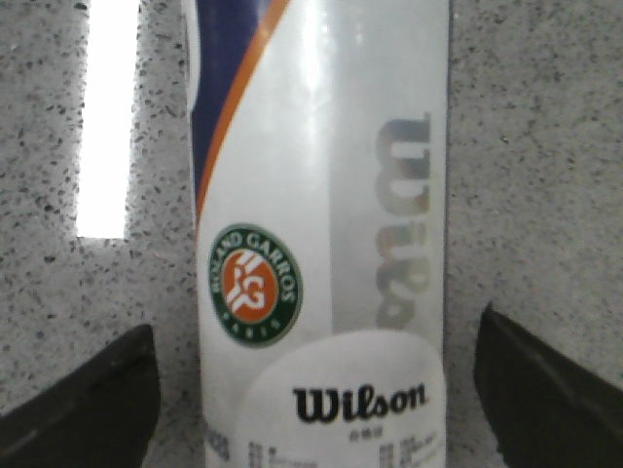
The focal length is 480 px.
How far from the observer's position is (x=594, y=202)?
20.7cm

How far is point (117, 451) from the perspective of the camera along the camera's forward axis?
9.3 centimetres

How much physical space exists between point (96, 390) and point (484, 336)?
8.1 cm

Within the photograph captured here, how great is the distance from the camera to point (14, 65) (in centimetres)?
15.6

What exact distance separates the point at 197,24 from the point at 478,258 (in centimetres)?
14.2

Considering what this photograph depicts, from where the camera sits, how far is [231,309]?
0.117 meters

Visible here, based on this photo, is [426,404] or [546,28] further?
[546,28]

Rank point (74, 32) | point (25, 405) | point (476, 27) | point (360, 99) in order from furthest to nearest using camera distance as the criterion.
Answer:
point (476, 27)
point (74, 32)
point (360, 99)
point (25, 405)

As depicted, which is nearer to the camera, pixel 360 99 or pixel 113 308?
pixel 360 99

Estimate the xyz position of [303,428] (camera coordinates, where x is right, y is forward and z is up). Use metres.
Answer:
(-0.001, 0.115, -0.049)

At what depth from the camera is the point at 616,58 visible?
0.203m

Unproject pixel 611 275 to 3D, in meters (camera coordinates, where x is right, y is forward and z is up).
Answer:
(0.133, 0.213, -0.023)

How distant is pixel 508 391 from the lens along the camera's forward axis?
99 mm

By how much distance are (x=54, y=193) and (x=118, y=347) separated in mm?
85

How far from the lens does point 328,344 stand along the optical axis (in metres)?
0.113

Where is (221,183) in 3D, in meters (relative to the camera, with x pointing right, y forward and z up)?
(-0.021, 0.114, 0.009)

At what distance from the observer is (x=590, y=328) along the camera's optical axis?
0.699 ft

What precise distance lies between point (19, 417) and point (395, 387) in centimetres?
7.9

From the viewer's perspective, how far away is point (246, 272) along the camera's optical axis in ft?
0.373

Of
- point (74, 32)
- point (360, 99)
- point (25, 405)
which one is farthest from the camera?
point (74, 32)

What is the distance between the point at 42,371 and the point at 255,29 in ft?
0.450

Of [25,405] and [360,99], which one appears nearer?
[25,405]

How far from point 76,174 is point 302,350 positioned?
0.336 ft
